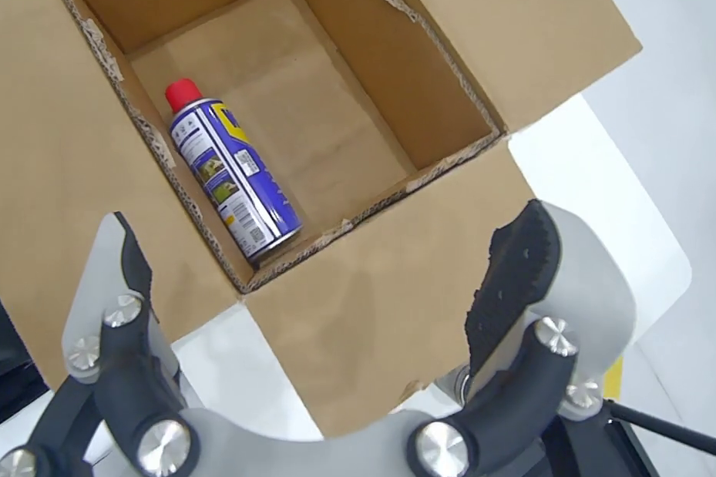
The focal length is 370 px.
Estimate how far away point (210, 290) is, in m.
0.242
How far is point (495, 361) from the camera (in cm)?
7.9
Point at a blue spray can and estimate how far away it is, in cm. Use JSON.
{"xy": [255, 209], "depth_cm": 34.2}
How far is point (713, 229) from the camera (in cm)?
122.4
